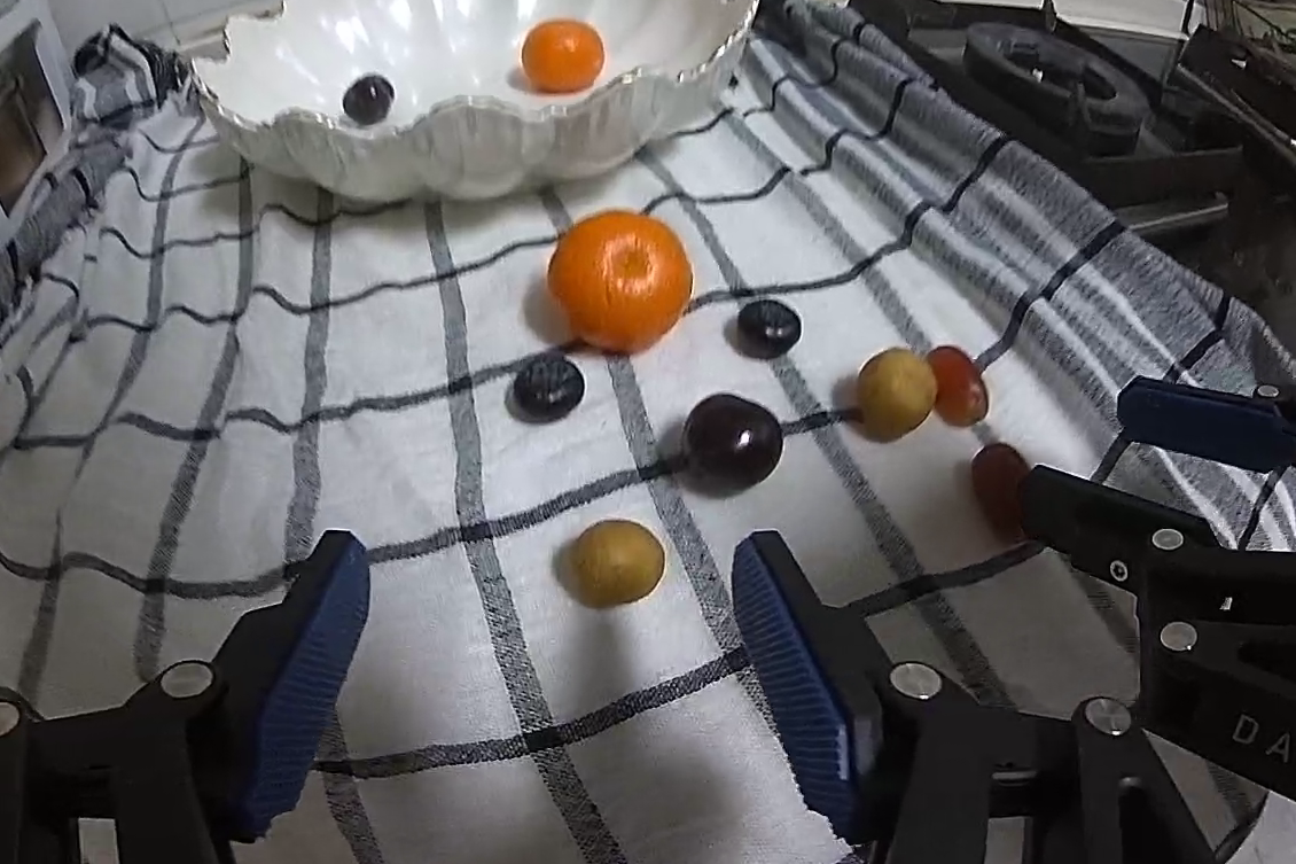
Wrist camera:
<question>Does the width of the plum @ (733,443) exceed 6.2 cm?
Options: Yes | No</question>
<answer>No</answer>
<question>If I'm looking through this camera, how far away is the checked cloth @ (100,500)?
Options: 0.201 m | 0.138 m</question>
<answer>0.201 m</answer>
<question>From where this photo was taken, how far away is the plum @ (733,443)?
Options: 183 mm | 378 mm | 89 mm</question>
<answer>183 mm</answer>
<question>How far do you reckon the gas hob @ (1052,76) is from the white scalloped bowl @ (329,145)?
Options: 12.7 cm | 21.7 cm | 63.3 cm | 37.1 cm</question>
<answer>37.1 cm</answer>
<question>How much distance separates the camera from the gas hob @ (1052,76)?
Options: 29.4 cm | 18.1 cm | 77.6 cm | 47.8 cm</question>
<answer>29.4 cm</answer>
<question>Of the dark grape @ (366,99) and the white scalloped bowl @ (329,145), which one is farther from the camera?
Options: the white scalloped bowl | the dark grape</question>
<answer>the dark grape</answer>
